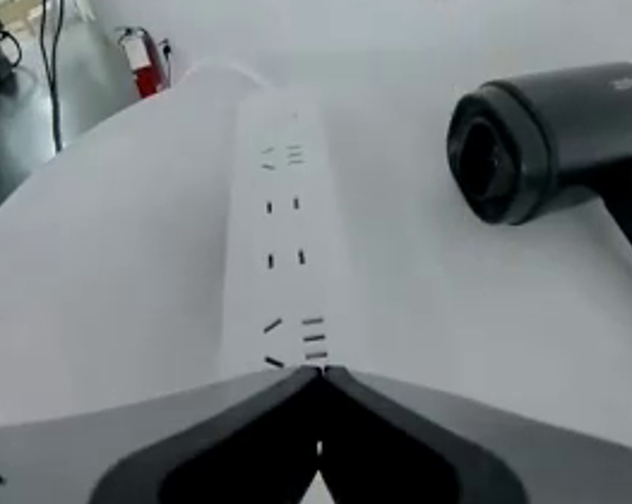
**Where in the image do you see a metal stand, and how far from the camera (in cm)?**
I'd need a view that shows the metal stand, and this one doesn't.

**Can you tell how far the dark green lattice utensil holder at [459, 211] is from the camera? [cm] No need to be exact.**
I can't find the dark green lattice utensil holder in this picture.

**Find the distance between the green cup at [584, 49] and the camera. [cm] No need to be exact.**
I can't answer that: there isn't a green cup in the photo.

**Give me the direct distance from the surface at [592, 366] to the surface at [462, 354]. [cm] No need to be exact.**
6 cm

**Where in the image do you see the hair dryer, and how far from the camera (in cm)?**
[556, 140], 13 cm

